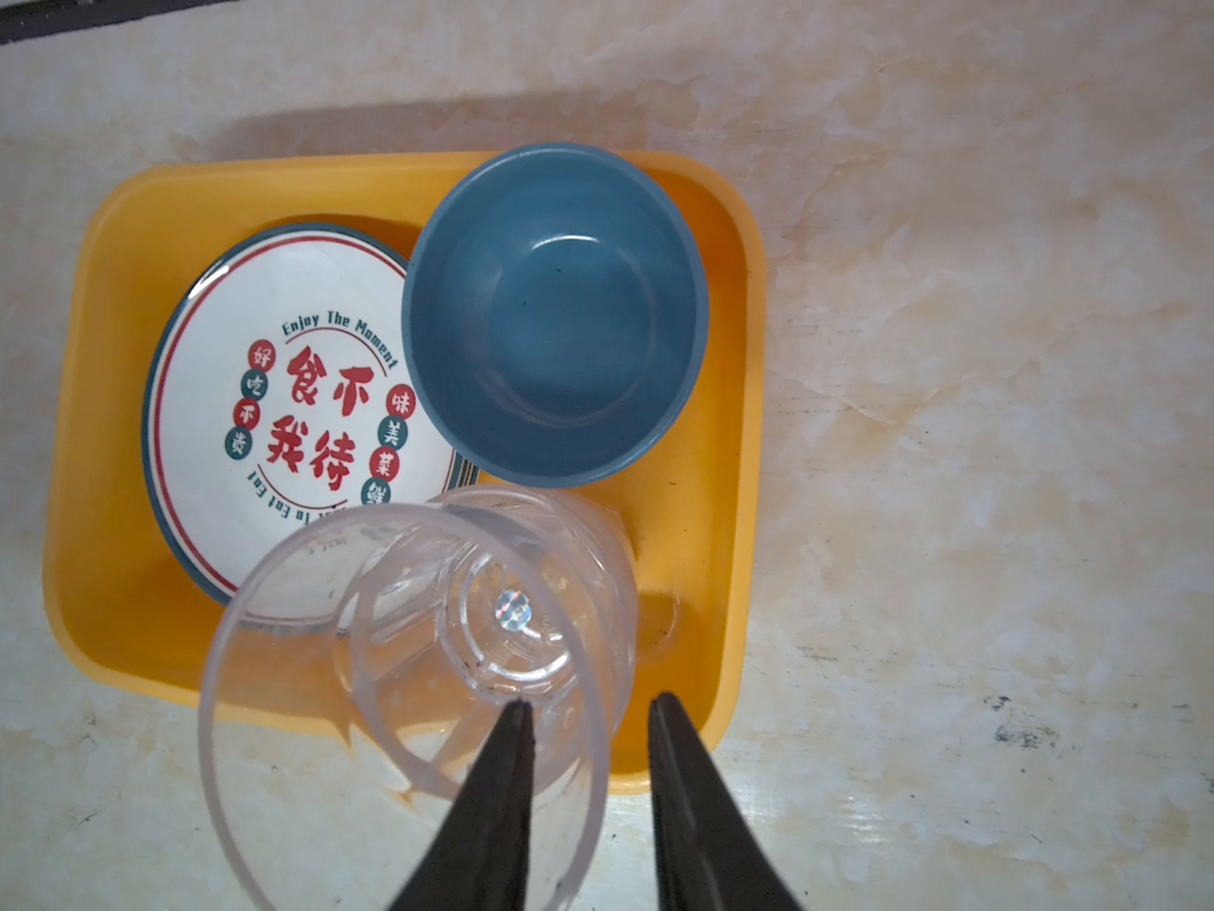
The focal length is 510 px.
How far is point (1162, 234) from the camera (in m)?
0.239
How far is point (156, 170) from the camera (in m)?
0.265
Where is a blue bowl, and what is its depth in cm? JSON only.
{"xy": [556, 298], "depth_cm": 22.3}
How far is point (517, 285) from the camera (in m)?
0.223
